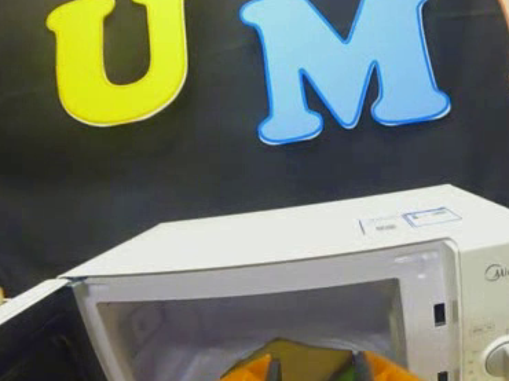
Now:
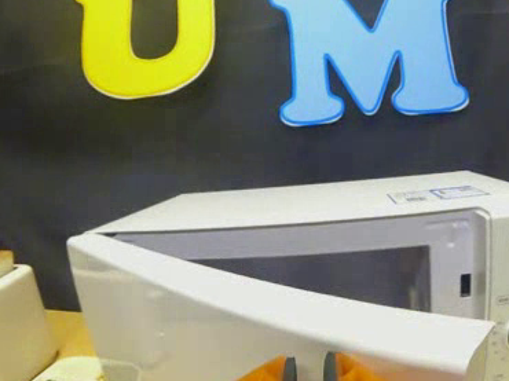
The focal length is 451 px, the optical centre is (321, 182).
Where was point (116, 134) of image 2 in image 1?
[97, 160]
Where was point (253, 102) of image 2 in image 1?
[231, 122]
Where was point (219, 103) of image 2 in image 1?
[197, 125]
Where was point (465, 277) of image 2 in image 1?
[439, 306]
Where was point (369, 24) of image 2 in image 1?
[343, 34]
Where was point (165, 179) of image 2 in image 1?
[148, 205]
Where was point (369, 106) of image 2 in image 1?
[348, 120]
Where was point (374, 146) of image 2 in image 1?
[357, 159]
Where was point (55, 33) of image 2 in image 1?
[30, 62]
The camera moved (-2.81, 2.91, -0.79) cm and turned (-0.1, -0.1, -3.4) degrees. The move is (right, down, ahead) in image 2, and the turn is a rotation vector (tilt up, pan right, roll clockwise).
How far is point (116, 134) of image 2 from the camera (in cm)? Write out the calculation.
Same point in image 1: (97, 160)
Lens distortion: too large to triangulate
Depth ~ 76.0 cm
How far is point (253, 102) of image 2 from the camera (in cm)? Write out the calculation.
Same point in image 1: (231, 122)
Lens distortion: too large to triangulate
Depth ~ 76.1 cm
